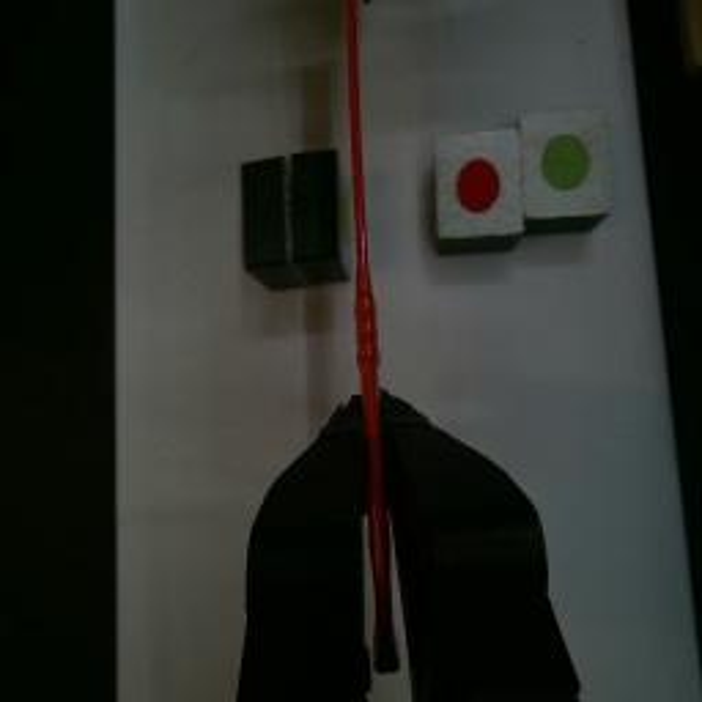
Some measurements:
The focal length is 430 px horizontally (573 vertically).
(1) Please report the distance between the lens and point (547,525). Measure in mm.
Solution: 199
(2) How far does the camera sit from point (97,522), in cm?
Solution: 23.1
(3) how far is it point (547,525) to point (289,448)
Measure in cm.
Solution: 12.7
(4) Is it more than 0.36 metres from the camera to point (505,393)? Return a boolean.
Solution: False
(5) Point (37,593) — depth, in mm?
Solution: 232
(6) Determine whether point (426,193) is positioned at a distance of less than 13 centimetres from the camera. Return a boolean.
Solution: False
